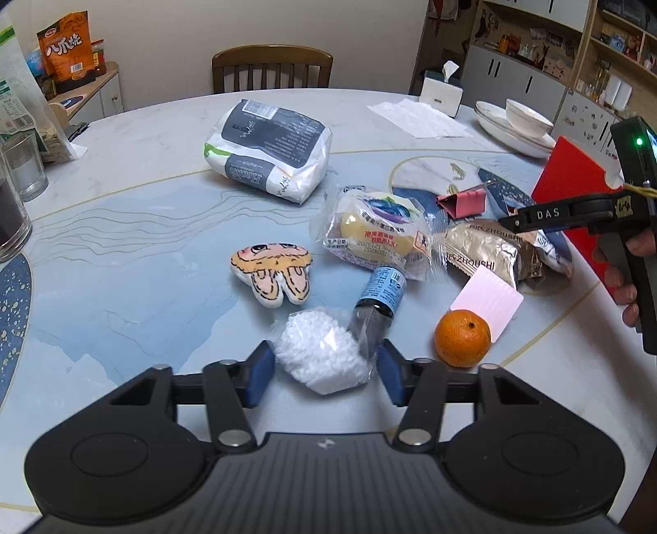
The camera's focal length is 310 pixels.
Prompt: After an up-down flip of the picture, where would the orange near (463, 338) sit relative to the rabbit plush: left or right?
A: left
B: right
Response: B: right

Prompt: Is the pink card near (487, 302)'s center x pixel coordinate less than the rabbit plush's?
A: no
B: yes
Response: A: no

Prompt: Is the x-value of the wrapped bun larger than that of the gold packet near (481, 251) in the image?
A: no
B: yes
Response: A: no

